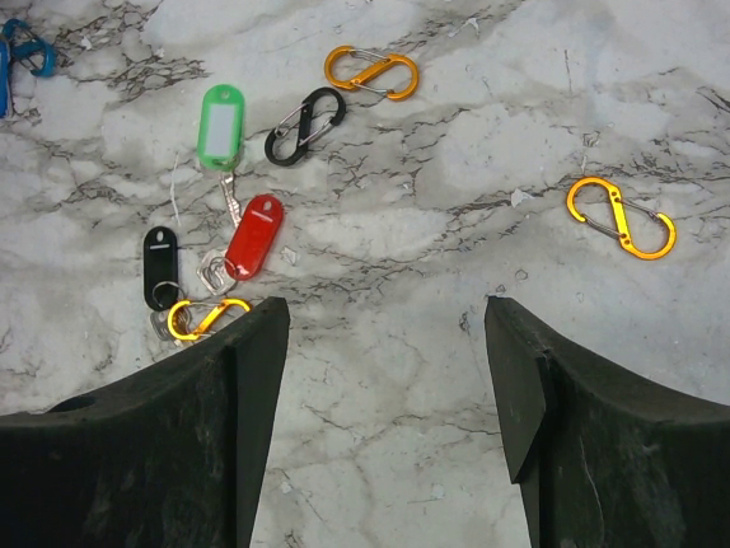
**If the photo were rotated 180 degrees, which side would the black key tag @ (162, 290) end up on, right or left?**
right

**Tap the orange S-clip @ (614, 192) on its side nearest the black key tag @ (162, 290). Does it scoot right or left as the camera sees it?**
right

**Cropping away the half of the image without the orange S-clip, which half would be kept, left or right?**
right

